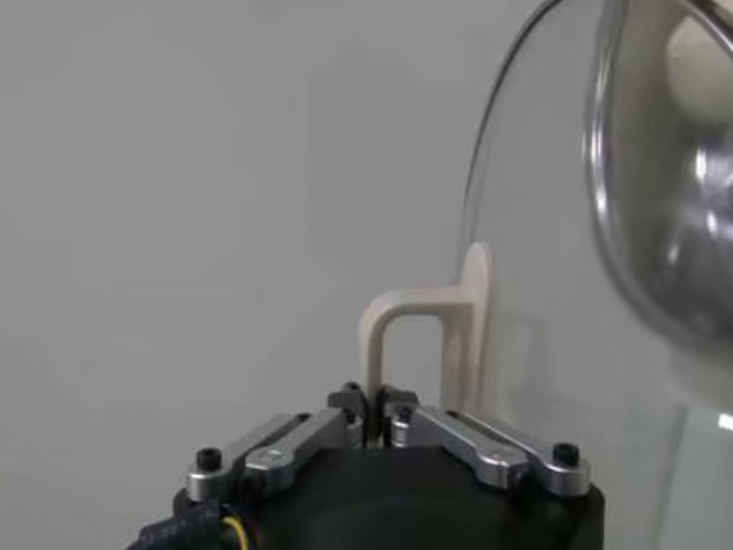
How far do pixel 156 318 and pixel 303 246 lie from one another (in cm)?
17.0

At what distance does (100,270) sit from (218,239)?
5.00 inches

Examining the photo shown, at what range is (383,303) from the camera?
0.228m

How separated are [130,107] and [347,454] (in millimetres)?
457

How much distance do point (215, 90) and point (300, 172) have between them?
0.366 feet

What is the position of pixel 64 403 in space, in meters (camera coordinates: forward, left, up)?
(0.556, 0.322, -0.137)

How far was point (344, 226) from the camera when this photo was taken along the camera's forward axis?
0.528 m

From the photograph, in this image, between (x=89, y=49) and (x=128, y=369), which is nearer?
(x=89, y=49)

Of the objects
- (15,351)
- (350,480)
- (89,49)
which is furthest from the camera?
(15,351)

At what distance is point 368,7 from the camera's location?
492 millimetres

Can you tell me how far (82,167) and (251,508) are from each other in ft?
1.567

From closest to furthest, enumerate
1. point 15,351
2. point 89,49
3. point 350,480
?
point 350,480 < point 89,49 < point 15,351

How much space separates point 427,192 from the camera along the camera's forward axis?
0.525 m

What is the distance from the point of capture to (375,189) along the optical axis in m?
0.522

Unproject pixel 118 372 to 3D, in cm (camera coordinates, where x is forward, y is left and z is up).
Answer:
(55.2, 26.1, -10.2)

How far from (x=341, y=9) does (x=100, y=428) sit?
49.1 cm

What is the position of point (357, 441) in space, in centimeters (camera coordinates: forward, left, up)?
(21.1, 0.4, -6.5)

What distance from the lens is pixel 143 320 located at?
0.542 m

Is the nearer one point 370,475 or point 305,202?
point 370,475

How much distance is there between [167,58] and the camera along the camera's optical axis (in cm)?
49.8

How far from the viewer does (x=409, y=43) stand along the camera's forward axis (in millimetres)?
499

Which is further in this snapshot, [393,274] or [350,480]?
[393,274]

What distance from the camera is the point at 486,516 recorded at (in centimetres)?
14.1
